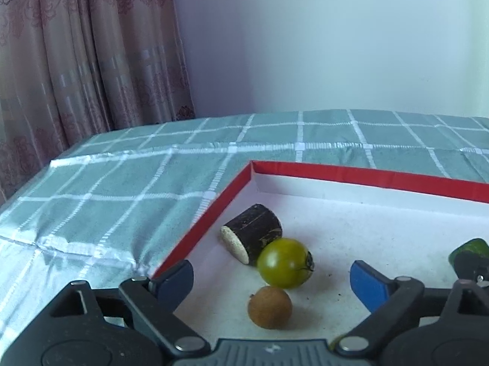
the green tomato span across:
34 mm
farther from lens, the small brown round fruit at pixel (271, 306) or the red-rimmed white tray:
the red-rimmed white tray
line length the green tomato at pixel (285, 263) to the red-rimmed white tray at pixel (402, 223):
119 mm
